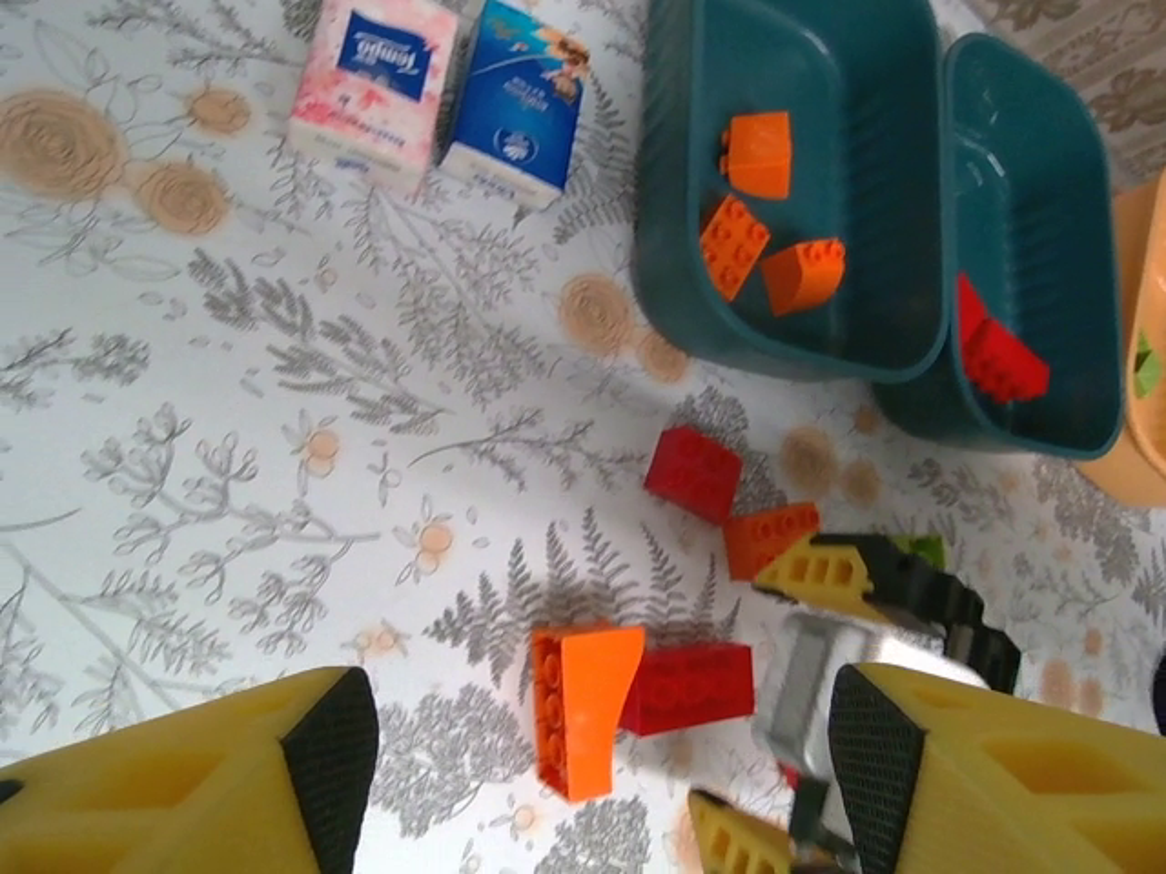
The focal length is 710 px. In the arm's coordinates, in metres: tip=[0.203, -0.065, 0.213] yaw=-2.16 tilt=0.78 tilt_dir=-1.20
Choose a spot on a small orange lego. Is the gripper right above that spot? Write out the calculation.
Small orange lego: pixel (804, 274)
Spot straight below the gripper: (337, 604)
Offset right in the picture: about 0.217 m
Offset up in the picture: about 0.158 m
Picture right, in the arm's axes = (cos(yaw), sin(yaw)) = (cos(-2.16), sin(-2.16)) = (-0.556, -0.831)
Picture up, in the arm's axes = (-sin(yaw), cos(yaw)) = (0.831, -0.556)
Move = offset right * picture right + offset up * picture up = 0.217 * (-0.556, -0.831) + 0.158 * (0.831, -0.556) = (0.011, -0.268) m
Goal = tip + move = (0.203, -0.065) + (0.011, -0.268) = (0.214, -0.333) m
Distance to move = sqrt(0.011^2 + (-0.268)^2) = 0.268 m
Lined up (within 0.02 m)? 0.268 >= 0.02, so no
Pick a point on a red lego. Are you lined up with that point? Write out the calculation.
Red lego: pixel (685, 687)
Spot straight below the gripper: (337, 604)
Offset right in the picture: about 0.144 m
Offset up in the picture: about -0.041 m
Picture right, in the arm's axes = (cos(yaw), sin(yaw)) = (cos(-2.16), sin(-2.16)) = (-0.556, -0.831)
Picture up, in the arm's axes = (-sin(yaw), cos(yaw)) = (0.831, -0.556)
Move = offset right * picture right + offset up * picture up = 0.144 * (-0.556, -0.831) + (-0.041) * (0.831, -0.556) = (-0.114, -0.097) m
Goal = tip + move = (0.203, -0.065) + (-0.114, -0.097) = (0.089, -0.162) m
Distance to move = sqrt((-0.114)^2 + (-0.097)^2) = 0.150 m
Lined up (within 0.02 m)? 0.150 >= 0.02, so no
